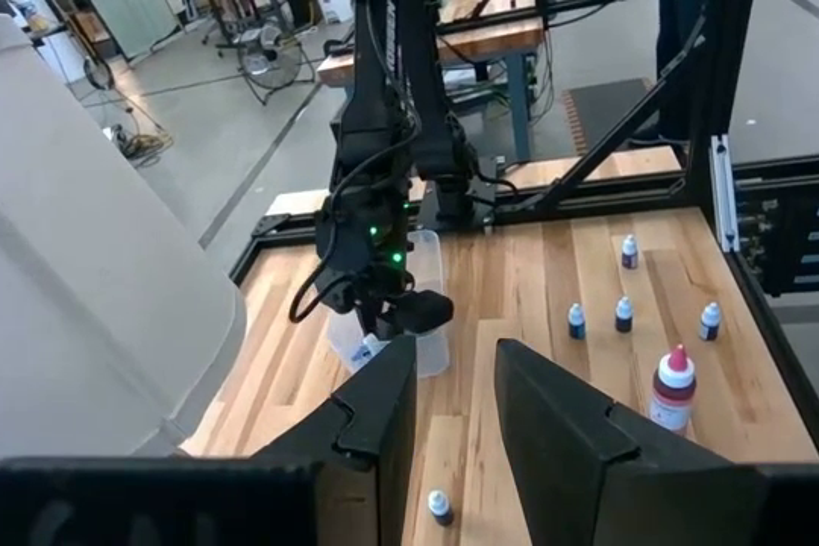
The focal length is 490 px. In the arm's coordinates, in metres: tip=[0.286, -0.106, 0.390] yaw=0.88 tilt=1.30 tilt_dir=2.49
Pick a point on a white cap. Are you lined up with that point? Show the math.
White cap: at (437, 498)
Going straight down, the gripper lands: below the image
Offset right in the image: about -0.052 m
Offset up in the image: about 0.168 m
Image right, in the arm's axes = (cos(yaw), sin(yaw)) = (cos(0.88), sin(0.88)) = (0.637, 0.771)
Image up, in the arm's axes = (-sin(yaw), cos(yaw)) = (-0.771, 0.637)
Move = offset right * image right + offset up * image up = -0.052 * (0.637, 0.771) + 0.168 * (-0.771, 0.637) = (-0.163, 0.067) m
New position = tip + move = (0.286, -0.106) + (-0.163, 0.067) = (0.123, -0.039) m
Distance to move = sqrt((-0.163)^2 + 0.067^2) = 0.176 m
Lined up (within 0.02 m)? 0.176 >= 0.02, so no
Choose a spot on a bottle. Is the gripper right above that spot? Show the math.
Bottle: at (674, 384)
Going straight down, the gripper lands: below the image
Offset right in the image: about 0.170 m
Offset up in the image: about 0.217 m
Image right, in the arm's axes = (cos(yaw), sin(yaw)) = (cos(0.88), sin(0.88)) = (0.637, 0.771)
Image up, in the arm's axes = (-sin(yaw), cos(yaw)) = (-0.771, 0.637)
Move = offset right * image right + offset up * image up = 0.170 * (0.637, 0.771) + 0.217 * (-0.771, 0.637) = (-0.059, 0.269) m
New position = tip + move = (0.286, -0.106) + (-0.059, 0.269) = (0.227, 0.163) m
Distance to move = sqrt((-0.059)^2 + 0.269^2) = 0.275 m
Lined up (within 0.02 m)? 0.275 >= 0.02, so no
